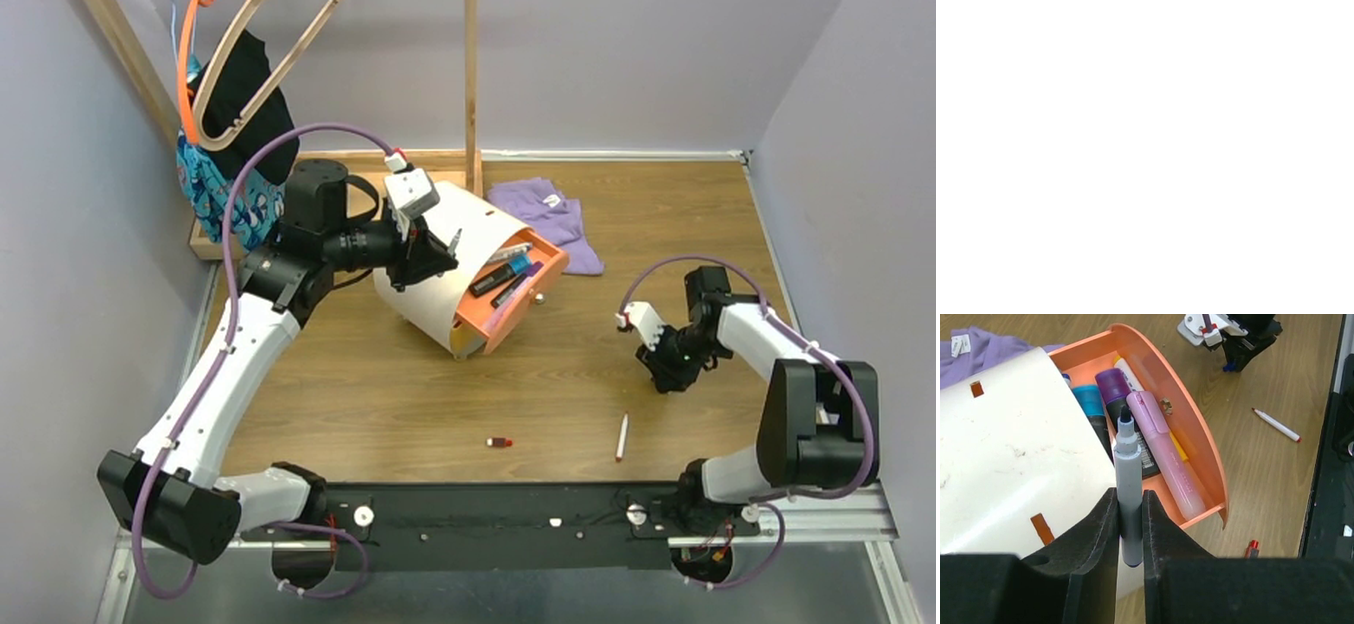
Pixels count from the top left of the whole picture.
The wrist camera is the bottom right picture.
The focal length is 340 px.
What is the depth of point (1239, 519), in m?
0.47
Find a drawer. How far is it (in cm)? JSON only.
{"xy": [1207, 445], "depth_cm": 24.5}
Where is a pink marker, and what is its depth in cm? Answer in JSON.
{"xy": [1166, 454], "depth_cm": 27.7}
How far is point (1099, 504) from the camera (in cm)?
12.2
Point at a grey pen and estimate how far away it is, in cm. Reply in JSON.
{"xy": [1128, 480], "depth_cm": 11.7}
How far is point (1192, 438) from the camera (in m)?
0.26
